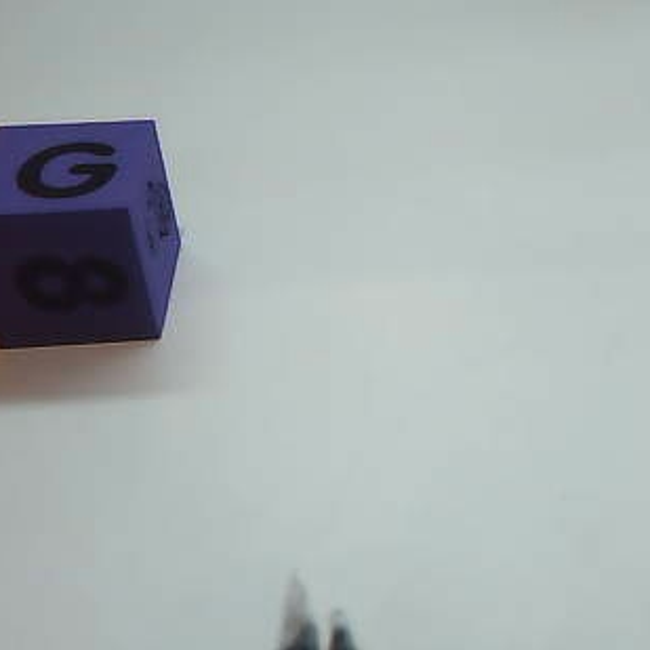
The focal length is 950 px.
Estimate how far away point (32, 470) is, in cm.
26.0
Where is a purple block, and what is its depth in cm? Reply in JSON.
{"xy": [64, 224], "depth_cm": 27.1}
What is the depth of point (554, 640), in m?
0.220
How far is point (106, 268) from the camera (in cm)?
28.3
